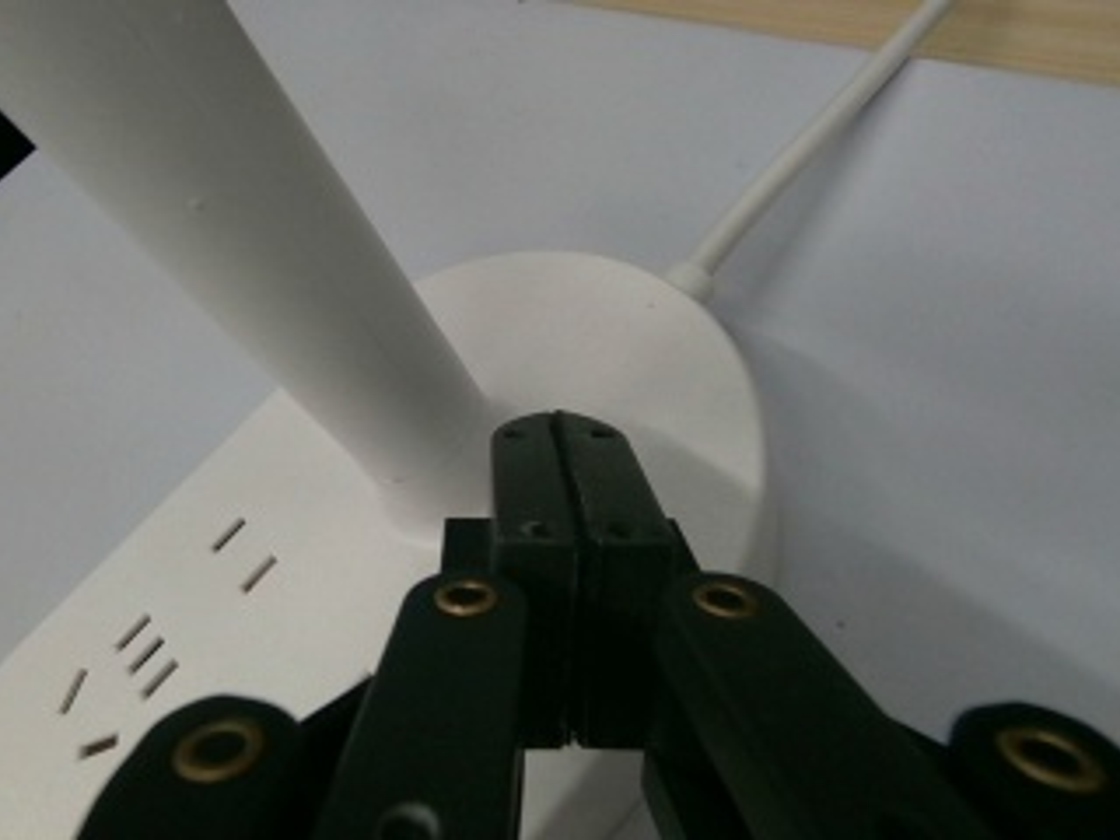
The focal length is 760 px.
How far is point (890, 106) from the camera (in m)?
0.176
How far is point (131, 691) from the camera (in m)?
0.132
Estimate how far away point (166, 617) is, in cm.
13.8
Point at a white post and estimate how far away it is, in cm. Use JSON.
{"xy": [134, 82], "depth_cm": 6.5}
